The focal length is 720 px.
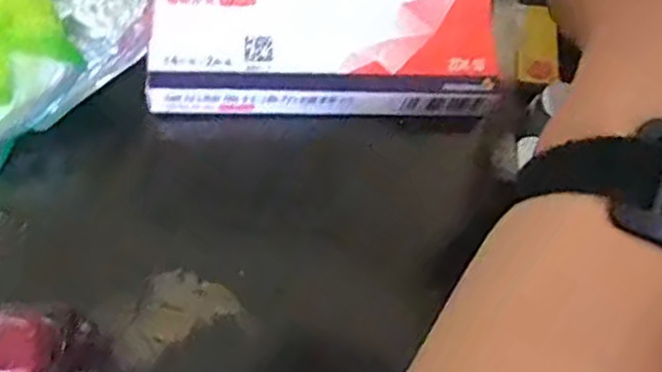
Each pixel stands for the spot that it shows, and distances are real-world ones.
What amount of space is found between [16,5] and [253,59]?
90 mm

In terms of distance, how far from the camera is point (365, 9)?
28.8cm

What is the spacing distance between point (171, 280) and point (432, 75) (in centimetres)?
12.8

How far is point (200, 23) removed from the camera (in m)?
0.275

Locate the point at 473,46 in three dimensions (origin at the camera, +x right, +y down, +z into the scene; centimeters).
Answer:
(5.6, -5.6, 29.0)

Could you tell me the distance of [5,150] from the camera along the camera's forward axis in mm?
276

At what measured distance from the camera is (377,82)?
0.916 ft

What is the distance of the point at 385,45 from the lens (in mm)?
284

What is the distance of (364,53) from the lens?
282mm

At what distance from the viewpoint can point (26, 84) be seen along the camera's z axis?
0.242 m

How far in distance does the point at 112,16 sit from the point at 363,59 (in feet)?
0.351

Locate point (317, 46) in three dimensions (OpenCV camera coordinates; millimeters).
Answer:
(-5, -55, 280)

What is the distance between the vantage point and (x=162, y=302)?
0.269m

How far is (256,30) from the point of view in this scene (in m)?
0.278

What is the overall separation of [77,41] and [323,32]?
10.2cm

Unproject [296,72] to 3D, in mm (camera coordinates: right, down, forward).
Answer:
(-13, -44, 276)

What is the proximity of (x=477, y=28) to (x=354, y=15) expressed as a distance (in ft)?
0.163
